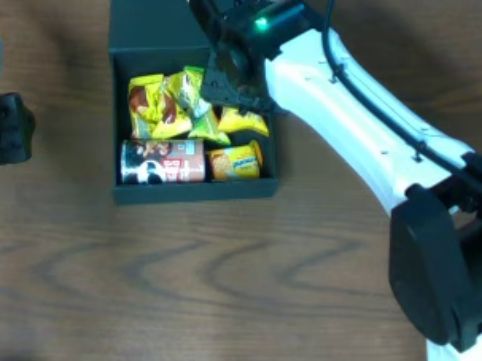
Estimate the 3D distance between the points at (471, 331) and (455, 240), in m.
0.08
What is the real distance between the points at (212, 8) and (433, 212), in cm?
31.3
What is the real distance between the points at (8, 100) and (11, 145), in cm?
4.2
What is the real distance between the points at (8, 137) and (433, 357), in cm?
42.4
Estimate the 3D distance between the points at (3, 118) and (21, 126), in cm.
1.8
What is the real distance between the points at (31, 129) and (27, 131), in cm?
1.0
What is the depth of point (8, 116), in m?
0.68
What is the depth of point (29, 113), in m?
0.76
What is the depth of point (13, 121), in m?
0.68
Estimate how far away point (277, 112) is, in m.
0.79
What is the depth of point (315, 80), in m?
0.56
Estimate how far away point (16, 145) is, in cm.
68.4
